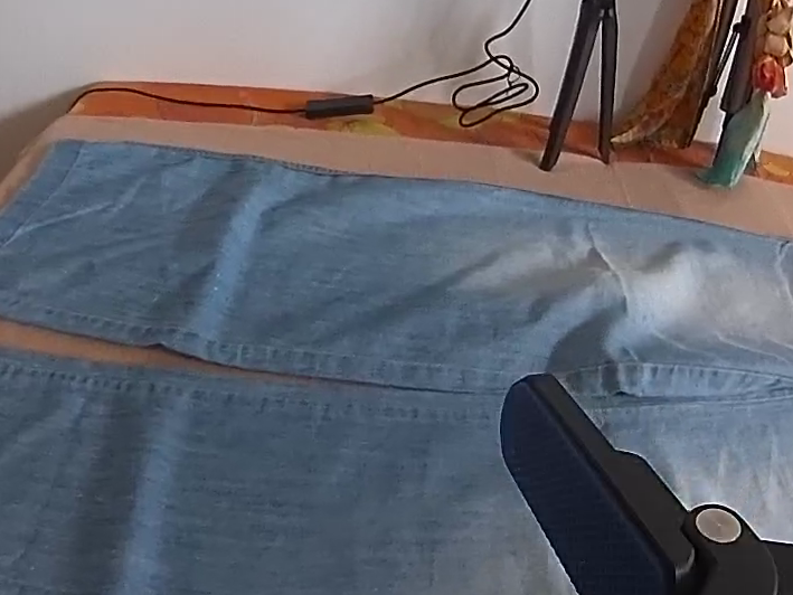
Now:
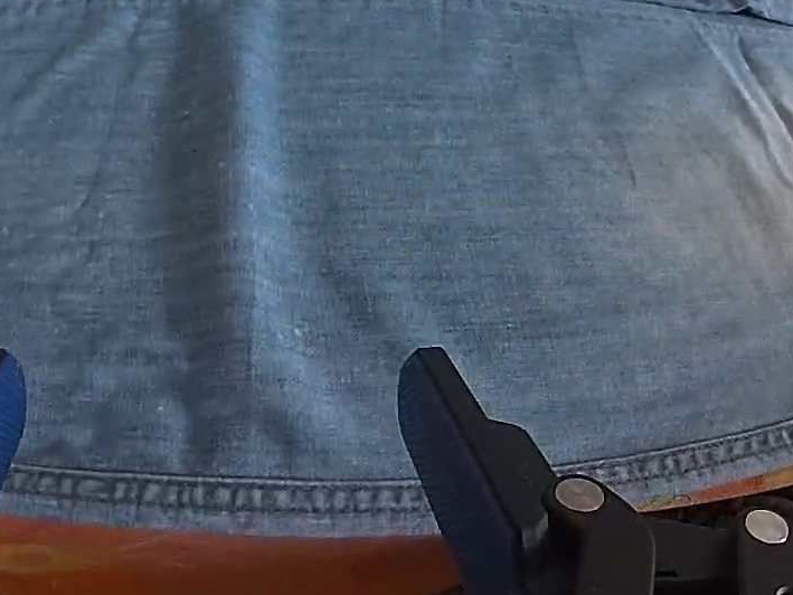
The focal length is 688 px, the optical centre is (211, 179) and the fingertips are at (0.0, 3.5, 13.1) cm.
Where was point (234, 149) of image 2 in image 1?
[124, 541]
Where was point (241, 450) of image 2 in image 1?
out of view
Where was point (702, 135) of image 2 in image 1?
[516, 537]
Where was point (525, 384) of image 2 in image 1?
out of view
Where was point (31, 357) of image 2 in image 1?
out of view
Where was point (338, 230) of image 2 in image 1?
out of view
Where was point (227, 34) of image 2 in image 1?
[143, 434]
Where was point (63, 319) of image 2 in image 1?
out of view
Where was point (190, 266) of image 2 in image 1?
out of view
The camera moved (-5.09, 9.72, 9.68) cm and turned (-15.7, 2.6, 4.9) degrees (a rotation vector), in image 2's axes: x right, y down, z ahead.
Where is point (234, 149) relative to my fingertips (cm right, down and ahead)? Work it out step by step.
In image 1: (124, 541)
Lens distortion: too large to triangulate
Depth ≈ 23.1 cm
Right of the camera = (x - centre x) · depth / focal length = (234 - 211) · 23.1 / 688 = 0.8 cm
Down from the camera = (y - centre y) · depth / focal length = (149 - 179) · 23.1 / 688 = -1.0 cm
Offset = (right, down, depth) - fingertips = (0.8, -1.0, 23.1) - (0.0, 3.5, 13.1) = (0.8, -4.5, 10.0) cm
Would the fingertips close on that exact spot? no
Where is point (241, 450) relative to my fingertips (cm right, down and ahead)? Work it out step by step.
In image 1: out of view, so can't triangulate
Depth ≈ 16.4 cm
Right of the camera ≈ 0.8 cm
Down from the camera ≈ 6.8 cm
Offset = (right, down, depth) - fingertips = (0.8, 6.8, 16.4) - (0.0, 3.5, 13.1) = (0.8, 3.3, 3.3) cm
Would the fingertips close on that exact spot? no
